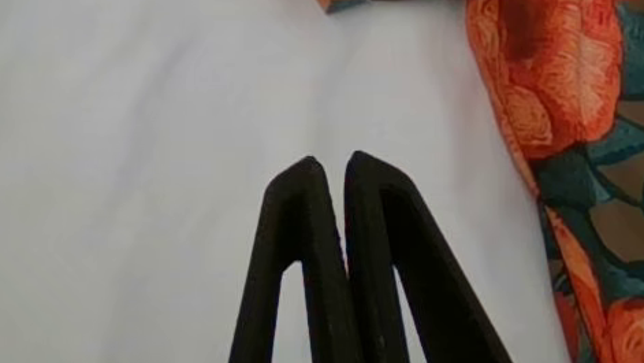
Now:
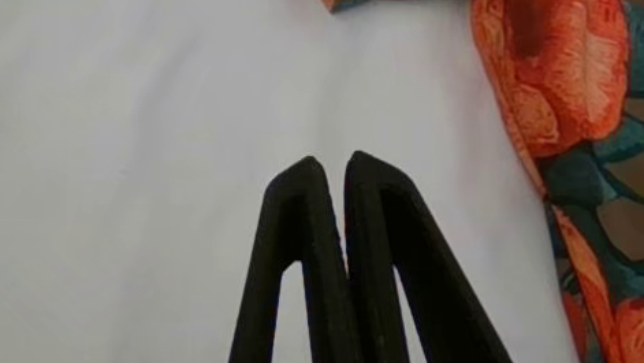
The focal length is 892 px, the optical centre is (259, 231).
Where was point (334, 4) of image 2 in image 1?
[329, 5]
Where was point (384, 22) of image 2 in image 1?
[380, 23]
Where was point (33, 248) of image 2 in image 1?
[28, 246]
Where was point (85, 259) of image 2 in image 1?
[80, 258]
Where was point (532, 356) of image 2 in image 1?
[525, 357]
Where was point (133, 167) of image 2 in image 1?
[128, 166]
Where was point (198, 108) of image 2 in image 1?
[194, 108]
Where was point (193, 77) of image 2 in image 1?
[189, 77]
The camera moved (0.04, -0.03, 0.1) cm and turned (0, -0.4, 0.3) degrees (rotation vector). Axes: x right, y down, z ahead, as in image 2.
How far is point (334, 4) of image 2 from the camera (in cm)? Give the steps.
Match in image 1: (329, 5)
Lens distortion: small
Corrected for the turn = (329, 5) rotated by (0, 0.4, -0.3) degrees = (334, 4)
Disparity in x = 334 - 334 = 0 px, too small to triangulate
Estimated depth ≈ 36.1 cm
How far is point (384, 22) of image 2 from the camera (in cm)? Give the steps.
Match in image 1: (380, 23)
Lens distortion: small
Corrected for the turn = (380, 23) rotated by (0, 0.4, -0.3) degrees = (385, 22)
Disparity in x = 385 - 384 = 1 px, too small to triangulate
Estimated depth ≈ 36.1 cm
